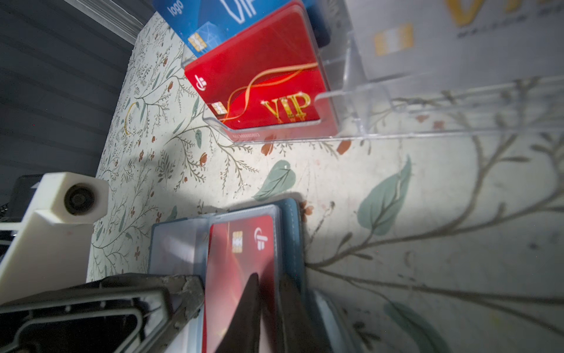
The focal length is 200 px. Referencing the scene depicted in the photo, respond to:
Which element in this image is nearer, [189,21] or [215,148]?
[189,21]

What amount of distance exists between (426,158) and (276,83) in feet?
0.233

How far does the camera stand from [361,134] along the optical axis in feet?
0.310

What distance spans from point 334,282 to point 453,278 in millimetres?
42

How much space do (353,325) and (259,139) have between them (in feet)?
0.343

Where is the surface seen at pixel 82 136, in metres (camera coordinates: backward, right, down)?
(-0.495, -0.474, -0.085)

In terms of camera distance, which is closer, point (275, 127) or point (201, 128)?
point (275, 127)

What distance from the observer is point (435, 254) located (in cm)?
7.0

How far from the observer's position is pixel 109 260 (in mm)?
281

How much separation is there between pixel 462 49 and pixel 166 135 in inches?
10.63

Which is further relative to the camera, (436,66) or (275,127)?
(275,127)

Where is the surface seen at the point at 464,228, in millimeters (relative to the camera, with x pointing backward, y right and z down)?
(-67, 66, 18)

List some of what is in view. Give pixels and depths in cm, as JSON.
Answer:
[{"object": "red card", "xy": [241, 244], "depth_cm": 10.9}, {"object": "open card holder", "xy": [294, 232], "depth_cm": 10.1}]

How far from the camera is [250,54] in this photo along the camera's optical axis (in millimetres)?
91

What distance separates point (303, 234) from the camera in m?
0.104

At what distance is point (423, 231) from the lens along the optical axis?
0.074 meters

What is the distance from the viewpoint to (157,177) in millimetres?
240

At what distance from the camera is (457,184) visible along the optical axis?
0.071 meters
